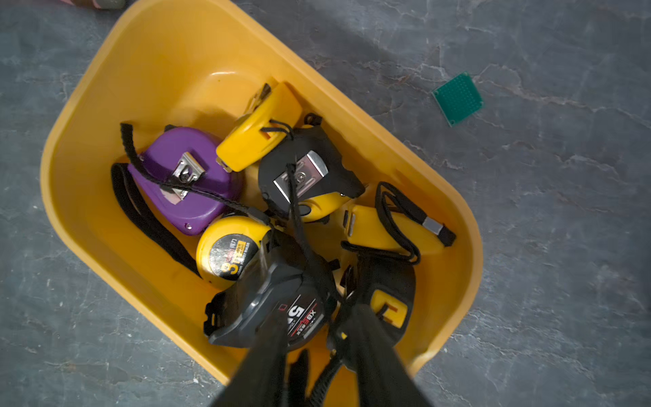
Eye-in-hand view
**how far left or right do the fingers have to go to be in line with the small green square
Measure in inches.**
right 4.2 inches

